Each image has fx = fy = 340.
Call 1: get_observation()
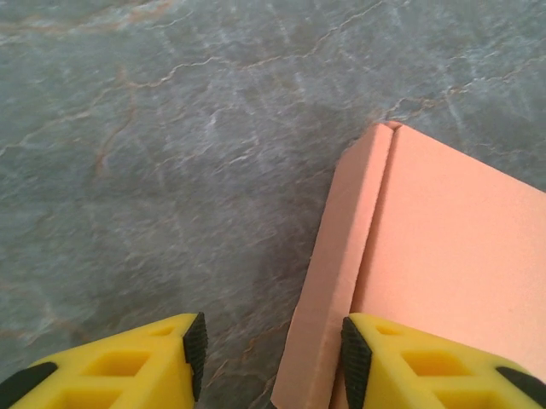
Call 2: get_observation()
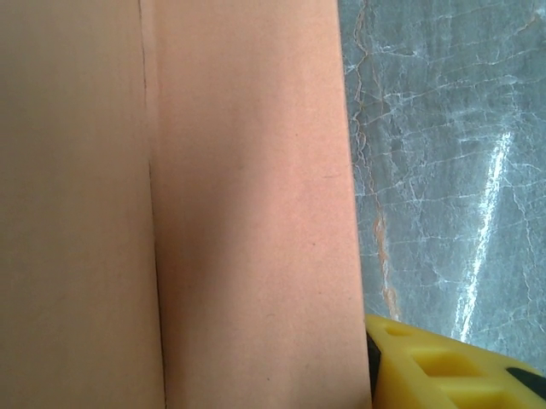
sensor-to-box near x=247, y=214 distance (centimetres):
6.3
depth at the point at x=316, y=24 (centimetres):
6.4
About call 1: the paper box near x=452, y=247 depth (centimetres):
12.9
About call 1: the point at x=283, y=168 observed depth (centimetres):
14.5
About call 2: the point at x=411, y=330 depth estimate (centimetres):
7.8
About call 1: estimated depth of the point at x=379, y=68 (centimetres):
17.9
